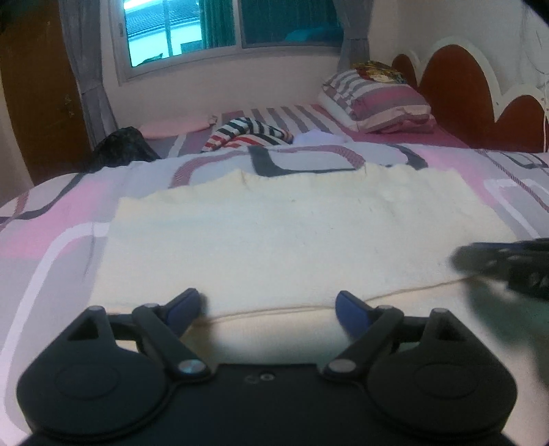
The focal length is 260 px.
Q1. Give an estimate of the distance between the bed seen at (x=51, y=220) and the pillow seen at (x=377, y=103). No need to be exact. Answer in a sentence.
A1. The bed seen at (x=51, y=220) and the pillow seen at (x=377, y=103) sit about 1345 millimeters from each other.

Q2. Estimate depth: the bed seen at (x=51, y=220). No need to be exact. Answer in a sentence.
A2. Along the camera's viewing axis, the bed seen at (x=51, y=220) is 246 millimeters out.

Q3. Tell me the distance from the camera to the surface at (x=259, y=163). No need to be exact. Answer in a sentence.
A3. The surface at (x=259, y=163) is at a depth of 316 millimeters.

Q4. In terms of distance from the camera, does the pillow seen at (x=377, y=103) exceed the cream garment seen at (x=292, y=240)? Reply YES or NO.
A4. YES.

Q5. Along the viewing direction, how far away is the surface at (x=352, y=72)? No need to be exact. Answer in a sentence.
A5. The image puts the surface at (x=352, y=72) at a depth of 1269 millimeters.

